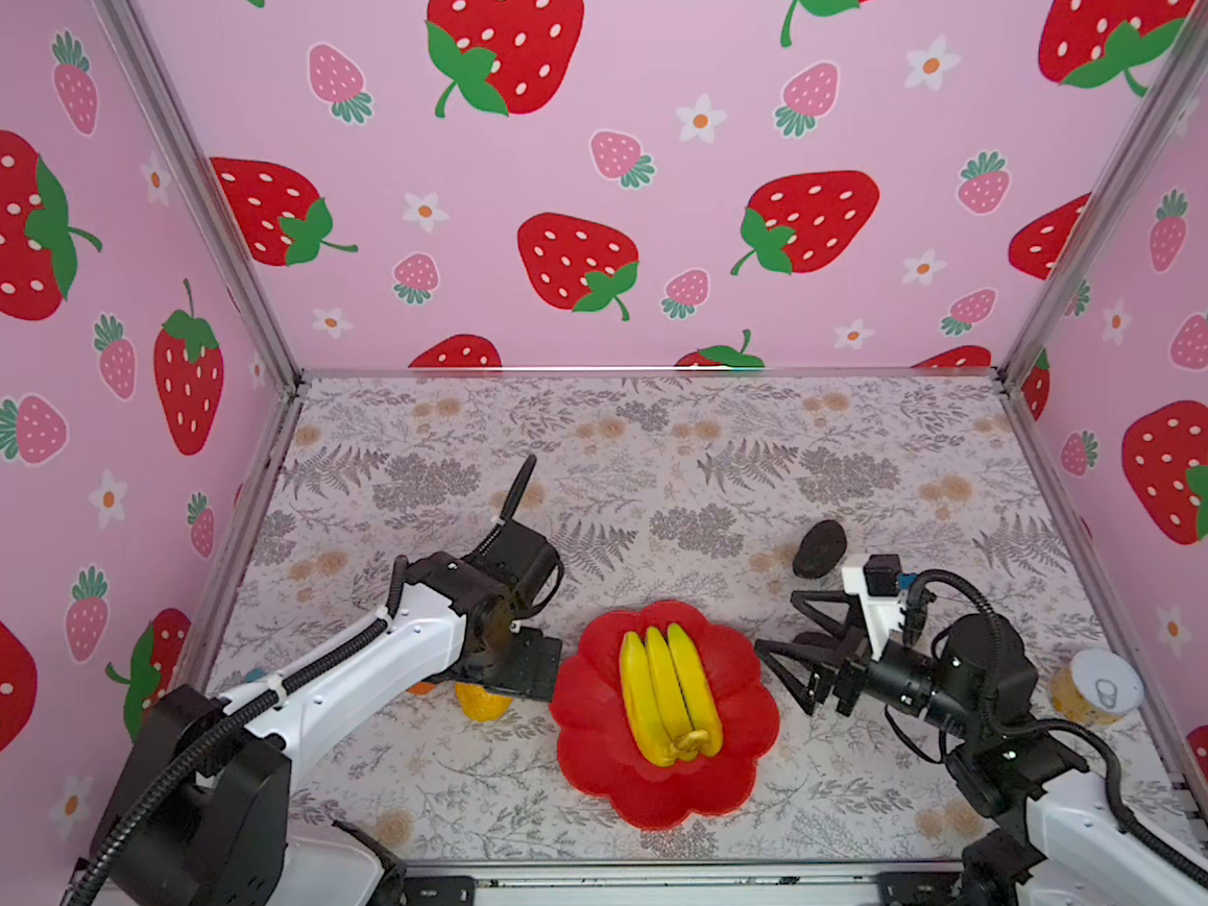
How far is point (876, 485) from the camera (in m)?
1.102
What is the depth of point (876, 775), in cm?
84.5
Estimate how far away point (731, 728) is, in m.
0.855
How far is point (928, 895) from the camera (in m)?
0.762
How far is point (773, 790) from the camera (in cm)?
83.6
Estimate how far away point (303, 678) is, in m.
0.479
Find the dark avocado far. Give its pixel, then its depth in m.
(821, 546), 0.995 m
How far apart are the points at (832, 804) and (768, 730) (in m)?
0.106
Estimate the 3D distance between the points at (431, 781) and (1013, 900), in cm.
57.6
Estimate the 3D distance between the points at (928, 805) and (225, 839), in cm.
71.2
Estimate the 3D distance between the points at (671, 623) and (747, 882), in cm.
27.9
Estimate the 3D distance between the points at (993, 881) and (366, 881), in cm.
53.5
